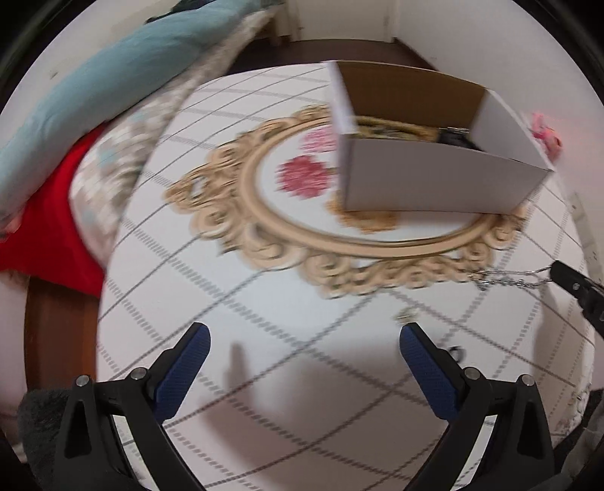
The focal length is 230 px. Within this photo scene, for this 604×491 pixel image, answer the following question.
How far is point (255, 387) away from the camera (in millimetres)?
125

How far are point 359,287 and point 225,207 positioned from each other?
12.0 cm

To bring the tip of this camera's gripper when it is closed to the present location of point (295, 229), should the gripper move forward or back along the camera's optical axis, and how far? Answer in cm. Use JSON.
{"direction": "forward", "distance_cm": 3.3}

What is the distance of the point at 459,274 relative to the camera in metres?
0.140

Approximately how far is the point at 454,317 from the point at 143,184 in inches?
12.32

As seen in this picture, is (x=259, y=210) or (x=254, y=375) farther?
(x=259, y=210)

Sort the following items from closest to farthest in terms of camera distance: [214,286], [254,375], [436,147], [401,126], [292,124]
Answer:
[436,147] < [254,375] < [214,286] < [401,126] < [292,124]

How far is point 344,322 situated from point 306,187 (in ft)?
0.346

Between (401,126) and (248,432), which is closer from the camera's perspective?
(248,432)

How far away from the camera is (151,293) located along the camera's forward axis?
0.505 ft

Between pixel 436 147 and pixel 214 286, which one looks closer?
pixel 436 147

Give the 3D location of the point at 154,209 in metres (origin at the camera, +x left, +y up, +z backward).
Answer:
(0.143, 0.045, -0.185)

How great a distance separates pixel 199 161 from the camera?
20.3cm

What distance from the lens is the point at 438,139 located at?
0.529 ft

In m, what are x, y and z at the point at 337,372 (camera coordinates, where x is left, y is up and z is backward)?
(-0.020, -0.069, -0.126)

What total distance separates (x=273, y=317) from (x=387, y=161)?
11.5 cm

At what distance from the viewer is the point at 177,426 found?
0.114m

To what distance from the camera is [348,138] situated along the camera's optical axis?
0.338 feet

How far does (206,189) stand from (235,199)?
3.5 centimetres

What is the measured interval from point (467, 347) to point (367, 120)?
0.215 m

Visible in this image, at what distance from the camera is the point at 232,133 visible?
215 millimetres

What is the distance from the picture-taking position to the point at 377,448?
10.3 centimetres

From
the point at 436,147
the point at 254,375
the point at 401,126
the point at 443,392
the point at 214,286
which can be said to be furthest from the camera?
the point at 401,126

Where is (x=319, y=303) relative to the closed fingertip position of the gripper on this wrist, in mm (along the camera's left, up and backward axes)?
(-10, 6, -12)

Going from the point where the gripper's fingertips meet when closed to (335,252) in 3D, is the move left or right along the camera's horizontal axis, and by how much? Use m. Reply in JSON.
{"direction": "right", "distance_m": 0.021}

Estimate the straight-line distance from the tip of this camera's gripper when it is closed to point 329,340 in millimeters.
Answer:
22

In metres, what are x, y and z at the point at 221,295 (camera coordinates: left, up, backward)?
(0.056, -0.027, -0.150)
